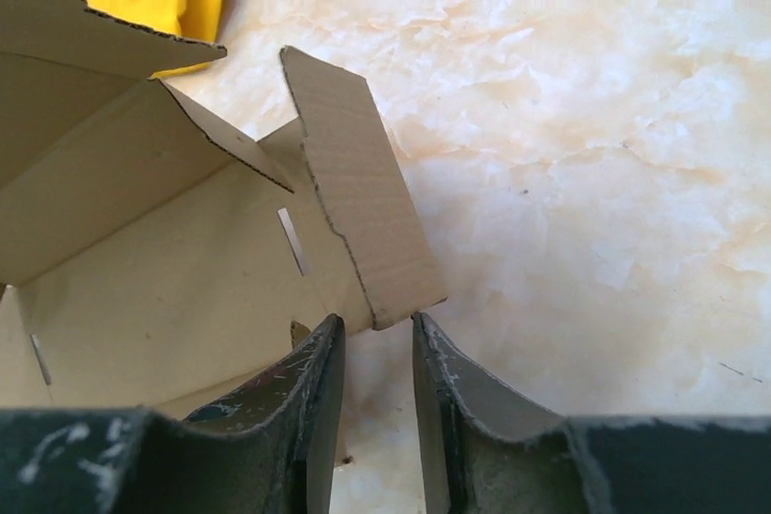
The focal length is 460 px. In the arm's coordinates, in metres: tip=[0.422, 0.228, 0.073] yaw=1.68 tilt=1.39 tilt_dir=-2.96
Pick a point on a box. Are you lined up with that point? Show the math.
Box: pixel (127, 284)
Spot straight below the gripper: (378, 323)
Gap right in the picture ≈ -0.139 m
Gap up in the picture ≈ 0.043 m
Picture right, in the arm's axes = (cos(yaw), sin(yaw)) = (cos(1.68), sin(1.68)) = (-0.109, 0.994)
Picture up, in the arm's axes = (-sin(yaw), cos(yaw)) = (-0.994, -0.109)
Move = gap right × picture right + gap up × picture up = -0.139 × (-0.109, 0.994) + 0.043 × (-0.994, -0.109) = (-0.028, -0.143) m
New position = tip + move = (0.422, 0.228) + (-0.028, -0.143) = (0.394, 0.085) m
Length of the move = √((-0.028)² + (-0.143)²) = 0.146 m
Lined up (within 0.02 m)? 0.146 ≥ 0.02, so no
